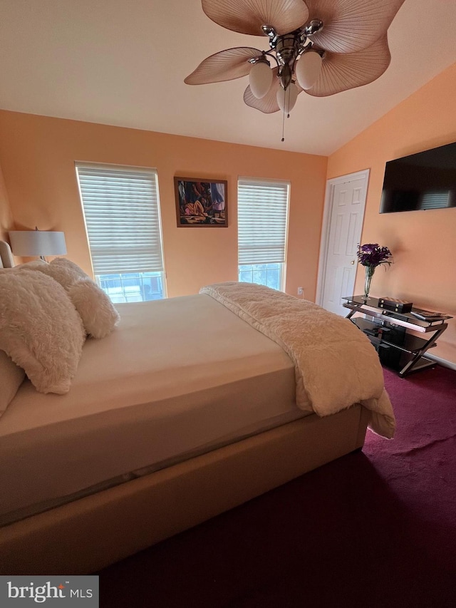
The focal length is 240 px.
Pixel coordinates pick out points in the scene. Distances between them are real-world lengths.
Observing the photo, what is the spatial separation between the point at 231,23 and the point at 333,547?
240 centimetres

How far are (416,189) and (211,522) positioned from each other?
335 cm

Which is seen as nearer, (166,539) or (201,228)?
(166,539)

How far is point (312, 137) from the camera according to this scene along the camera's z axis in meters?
3.13

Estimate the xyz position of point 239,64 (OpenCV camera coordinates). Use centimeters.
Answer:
(7, -134, 136)

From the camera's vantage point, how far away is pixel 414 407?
6.39ft

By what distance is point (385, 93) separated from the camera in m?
2.48

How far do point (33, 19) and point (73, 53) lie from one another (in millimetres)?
259

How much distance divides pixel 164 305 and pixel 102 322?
63 centimetres

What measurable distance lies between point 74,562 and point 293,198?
13.2 feet

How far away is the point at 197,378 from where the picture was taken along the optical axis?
1.01 m

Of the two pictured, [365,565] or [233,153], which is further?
[233,153]

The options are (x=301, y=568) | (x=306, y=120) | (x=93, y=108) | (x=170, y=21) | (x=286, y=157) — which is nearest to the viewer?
(x=301, y=568)

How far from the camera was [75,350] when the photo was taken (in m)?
1.07

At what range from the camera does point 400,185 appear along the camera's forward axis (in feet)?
8.83

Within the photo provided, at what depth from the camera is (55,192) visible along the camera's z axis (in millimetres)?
2502

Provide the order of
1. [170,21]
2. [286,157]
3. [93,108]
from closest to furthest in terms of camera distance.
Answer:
[170,21], [93,108], [286,157]

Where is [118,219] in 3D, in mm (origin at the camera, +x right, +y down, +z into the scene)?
(-1257, -974, 2795)

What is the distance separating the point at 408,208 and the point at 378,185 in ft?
1.88

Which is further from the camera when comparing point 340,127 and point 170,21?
point 340,127

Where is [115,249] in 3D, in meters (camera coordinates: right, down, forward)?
(-1.33, -0.64, 2.86)

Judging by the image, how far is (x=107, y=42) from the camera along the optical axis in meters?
1.71

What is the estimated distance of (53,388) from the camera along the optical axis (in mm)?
880
